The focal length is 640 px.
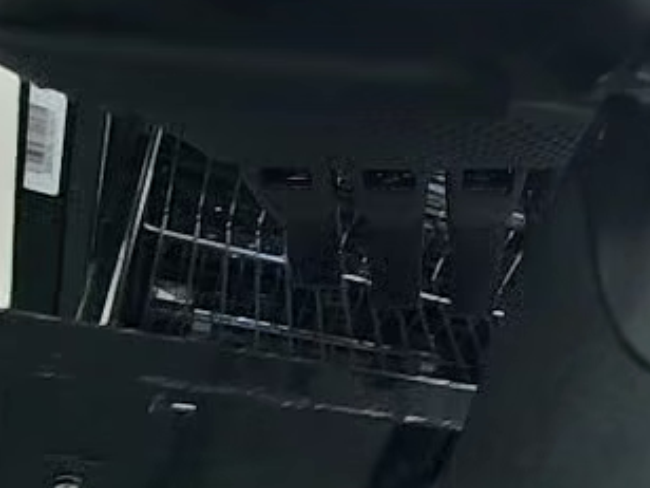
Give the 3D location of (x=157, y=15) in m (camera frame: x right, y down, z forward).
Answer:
(-0.014, -0.020, 0.061)

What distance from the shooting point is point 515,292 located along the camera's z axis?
70mm

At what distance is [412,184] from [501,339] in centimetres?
4.1

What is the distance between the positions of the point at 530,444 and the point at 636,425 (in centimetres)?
1.3

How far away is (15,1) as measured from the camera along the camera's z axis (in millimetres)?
63

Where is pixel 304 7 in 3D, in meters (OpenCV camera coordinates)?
(-0.001, -0.020, 0.057)

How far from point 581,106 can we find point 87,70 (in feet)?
0.164

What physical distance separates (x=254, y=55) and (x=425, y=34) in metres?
0.016

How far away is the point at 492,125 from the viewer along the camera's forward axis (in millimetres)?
71

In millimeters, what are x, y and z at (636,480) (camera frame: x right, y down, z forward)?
(32, 24, 59)

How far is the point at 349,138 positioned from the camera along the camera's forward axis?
7.9cm

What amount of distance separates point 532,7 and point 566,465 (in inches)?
1.82

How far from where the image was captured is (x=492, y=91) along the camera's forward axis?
0.064 m

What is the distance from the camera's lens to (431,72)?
62mm

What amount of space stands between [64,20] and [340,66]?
0.080 feet

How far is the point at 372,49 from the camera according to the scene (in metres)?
0.059

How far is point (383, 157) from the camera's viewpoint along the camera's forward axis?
0.085 metres

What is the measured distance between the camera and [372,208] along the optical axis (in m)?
0.112
